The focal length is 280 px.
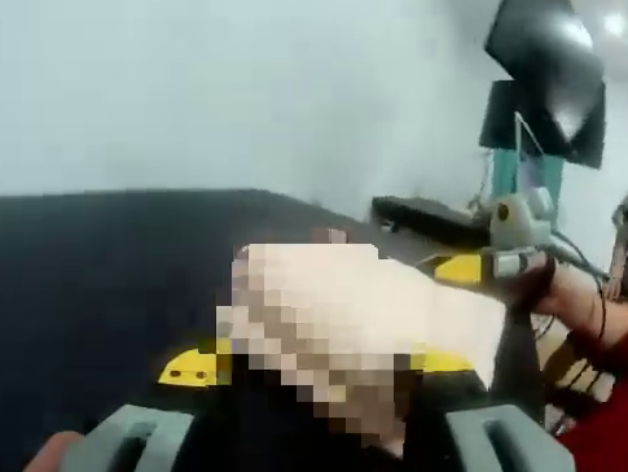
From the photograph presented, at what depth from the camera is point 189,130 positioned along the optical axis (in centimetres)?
53.1

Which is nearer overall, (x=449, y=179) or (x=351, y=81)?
(x=351, y=81)

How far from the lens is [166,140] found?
0.499m

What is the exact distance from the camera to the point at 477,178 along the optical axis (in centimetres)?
203.4

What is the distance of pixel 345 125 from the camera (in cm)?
92.0

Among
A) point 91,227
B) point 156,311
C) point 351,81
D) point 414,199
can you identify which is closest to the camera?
point 156,311

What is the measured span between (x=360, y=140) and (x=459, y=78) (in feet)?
4.843

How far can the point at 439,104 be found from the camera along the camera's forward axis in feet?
5.011

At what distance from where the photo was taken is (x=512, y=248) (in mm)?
262

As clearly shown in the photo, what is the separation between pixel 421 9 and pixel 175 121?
140.4 centimetres

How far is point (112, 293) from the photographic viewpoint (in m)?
0.170

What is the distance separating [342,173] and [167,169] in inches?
25.68

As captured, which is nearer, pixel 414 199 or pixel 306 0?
pixel 306 0

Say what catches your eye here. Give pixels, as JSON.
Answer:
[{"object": "dark monitor", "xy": [545, 51]}, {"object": "black table", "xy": [53, 291]}, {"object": "cream towel", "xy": [416, 304]}]

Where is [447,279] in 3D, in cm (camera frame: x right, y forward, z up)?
(12.9, 24.1, -4.3)

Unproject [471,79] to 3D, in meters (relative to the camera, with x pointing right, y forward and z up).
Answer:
(1.329, 1.747, 1.303)

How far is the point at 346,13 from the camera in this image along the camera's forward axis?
706mm

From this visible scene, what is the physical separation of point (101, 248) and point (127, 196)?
0.250 metres
